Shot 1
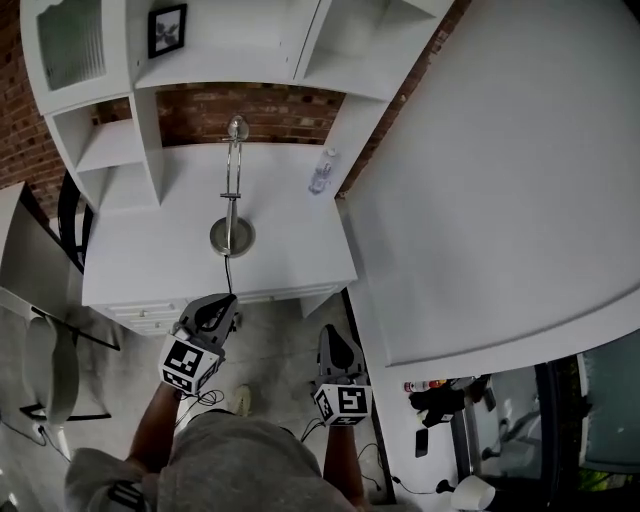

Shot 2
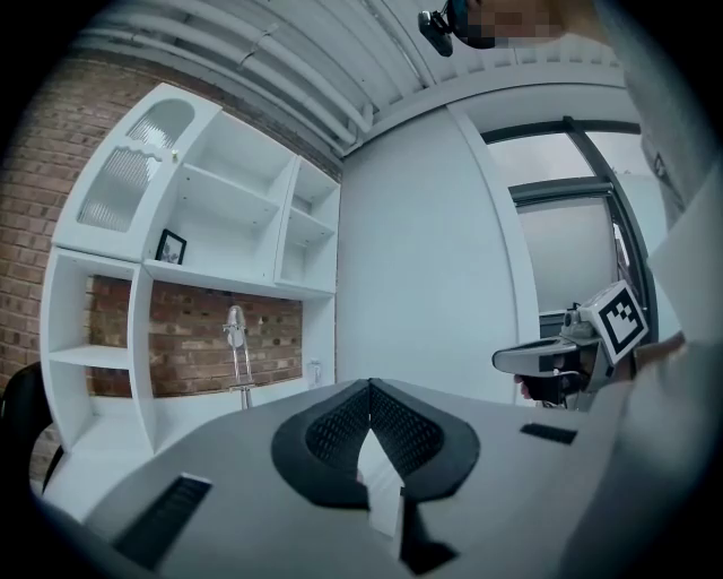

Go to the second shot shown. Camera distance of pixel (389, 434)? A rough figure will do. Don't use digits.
eight centimetres

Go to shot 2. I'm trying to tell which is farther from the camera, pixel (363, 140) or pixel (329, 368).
pixel (363, 140)

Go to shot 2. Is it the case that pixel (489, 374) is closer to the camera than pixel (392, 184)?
yes

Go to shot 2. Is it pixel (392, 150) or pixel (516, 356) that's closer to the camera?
pixel (516, 356)

